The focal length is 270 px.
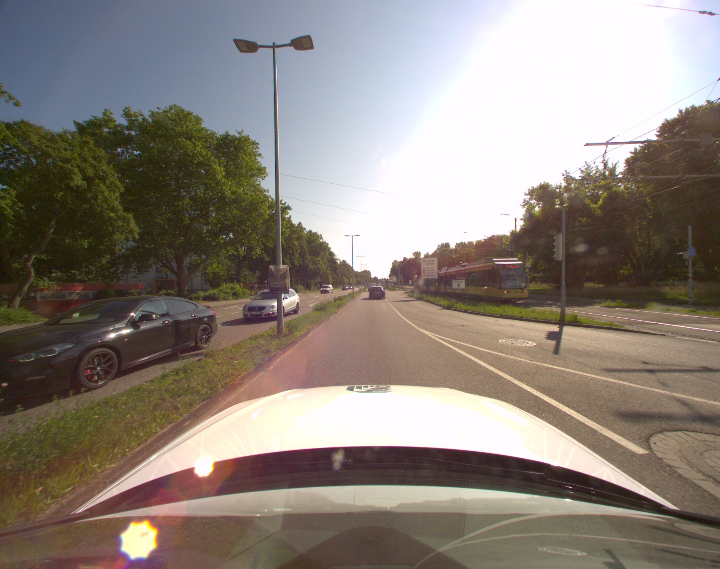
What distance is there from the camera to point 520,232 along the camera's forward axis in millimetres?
36200

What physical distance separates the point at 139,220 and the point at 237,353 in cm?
2318

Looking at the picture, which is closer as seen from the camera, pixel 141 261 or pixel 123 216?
pixel 123 216

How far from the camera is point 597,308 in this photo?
1487 centimetres

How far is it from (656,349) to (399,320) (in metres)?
7.52

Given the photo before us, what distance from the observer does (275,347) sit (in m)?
6.08

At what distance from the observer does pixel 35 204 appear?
14.9 meters

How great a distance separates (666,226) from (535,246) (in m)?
12.1

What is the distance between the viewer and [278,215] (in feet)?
26.4

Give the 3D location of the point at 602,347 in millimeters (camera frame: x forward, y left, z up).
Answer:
(6138, -5407, -1460)

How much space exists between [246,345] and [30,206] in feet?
60.0

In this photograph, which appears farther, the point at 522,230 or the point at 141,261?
the point at 522,230

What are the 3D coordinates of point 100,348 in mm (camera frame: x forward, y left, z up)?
(4322, 4245, -1044)

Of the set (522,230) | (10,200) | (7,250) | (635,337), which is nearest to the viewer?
(635,337)

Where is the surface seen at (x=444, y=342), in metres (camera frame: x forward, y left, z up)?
(6.89, -2.04, -1.52)

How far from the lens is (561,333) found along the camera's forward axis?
798 cm

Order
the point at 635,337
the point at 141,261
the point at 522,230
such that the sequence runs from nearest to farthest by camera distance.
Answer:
the point at 635,337
the point at 141,261
the point at 522,230

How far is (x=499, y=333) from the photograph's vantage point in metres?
8.17

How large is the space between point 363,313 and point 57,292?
21.0 m

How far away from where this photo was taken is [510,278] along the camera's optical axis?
20477 mm

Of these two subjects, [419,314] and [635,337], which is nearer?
[635,337]

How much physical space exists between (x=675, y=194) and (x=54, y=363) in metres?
43.1

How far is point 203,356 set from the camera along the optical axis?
552 cm
